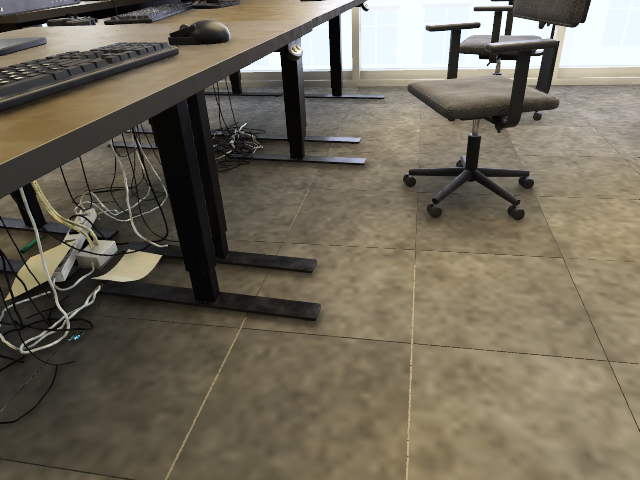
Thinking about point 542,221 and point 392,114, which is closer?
point 542,221

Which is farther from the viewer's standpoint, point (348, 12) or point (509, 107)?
point (348, 12)

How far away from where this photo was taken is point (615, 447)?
1037 mm

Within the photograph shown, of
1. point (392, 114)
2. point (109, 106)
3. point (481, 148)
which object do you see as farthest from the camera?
point (392, 114)

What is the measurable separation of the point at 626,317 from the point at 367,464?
0.897m

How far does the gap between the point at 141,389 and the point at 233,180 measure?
135.2 cm

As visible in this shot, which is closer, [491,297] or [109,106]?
[109,106]

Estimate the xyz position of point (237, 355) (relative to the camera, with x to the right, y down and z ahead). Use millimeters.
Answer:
(-228, 319, 1338)

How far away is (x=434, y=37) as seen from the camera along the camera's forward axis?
17712mm

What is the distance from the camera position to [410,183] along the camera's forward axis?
7.302ft

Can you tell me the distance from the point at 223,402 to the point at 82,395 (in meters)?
0.372

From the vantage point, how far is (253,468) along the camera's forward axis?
3.402 feet

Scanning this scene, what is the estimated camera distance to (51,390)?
126.0cm

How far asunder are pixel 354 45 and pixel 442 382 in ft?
10.707

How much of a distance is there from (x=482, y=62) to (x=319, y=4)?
18.124 meters

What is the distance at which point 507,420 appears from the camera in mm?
1110

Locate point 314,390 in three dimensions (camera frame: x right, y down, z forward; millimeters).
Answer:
(-14, 378, 1216)

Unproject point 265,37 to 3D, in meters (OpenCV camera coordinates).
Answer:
(-0.103, -0.383, 0.916)

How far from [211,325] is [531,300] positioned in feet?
3.203

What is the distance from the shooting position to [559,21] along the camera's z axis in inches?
67.11

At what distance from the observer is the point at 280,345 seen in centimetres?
136.4

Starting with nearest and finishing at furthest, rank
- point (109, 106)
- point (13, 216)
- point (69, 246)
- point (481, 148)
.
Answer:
point (109, 106) → point (69, 246) → point (13, 216) → point (481, 148)

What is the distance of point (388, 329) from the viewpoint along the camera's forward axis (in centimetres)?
139.9
